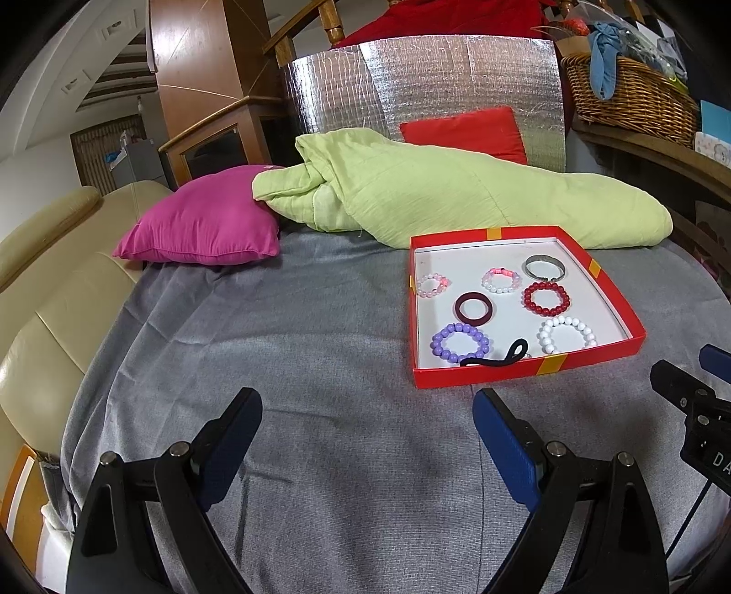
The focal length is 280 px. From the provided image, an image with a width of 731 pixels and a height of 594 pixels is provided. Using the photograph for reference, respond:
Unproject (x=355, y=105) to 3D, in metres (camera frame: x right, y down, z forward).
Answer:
(-0.034, -0.740, 0.800)

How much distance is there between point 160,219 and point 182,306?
195 millimetres

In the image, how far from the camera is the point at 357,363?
0.295 m

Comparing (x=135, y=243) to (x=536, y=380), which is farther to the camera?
(x=135, y=243)

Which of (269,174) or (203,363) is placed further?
(269,174)

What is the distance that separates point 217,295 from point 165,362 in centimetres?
18.2

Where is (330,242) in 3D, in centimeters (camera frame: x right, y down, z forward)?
(-6.9, -13.7, 53.1)

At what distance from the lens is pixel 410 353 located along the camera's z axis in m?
0.295

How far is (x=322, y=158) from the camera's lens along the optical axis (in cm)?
45.3

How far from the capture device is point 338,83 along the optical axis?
0.749 meters

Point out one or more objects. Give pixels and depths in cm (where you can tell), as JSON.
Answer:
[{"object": "shallow red tray", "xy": [484, 379], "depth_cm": 23.6}, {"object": "pink cushion", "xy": [205, 229], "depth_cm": 48.0}, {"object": "silver cuff", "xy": [543, 268], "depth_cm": 33.9}, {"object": "black hair tie", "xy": [501, 363]}, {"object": "dark maroon ring", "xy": [474, 309]}, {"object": "cream sofa", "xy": [50, 283]}]

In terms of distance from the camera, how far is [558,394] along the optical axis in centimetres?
20.5

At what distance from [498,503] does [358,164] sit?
0.502m

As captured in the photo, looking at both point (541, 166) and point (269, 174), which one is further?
point (541, 166)

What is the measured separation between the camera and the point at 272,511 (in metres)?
0.180

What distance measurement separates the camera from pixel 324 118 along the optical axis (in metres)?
0.842

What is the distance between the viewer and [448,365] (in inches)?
10.51

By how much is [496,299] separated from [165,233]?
23.86 inches
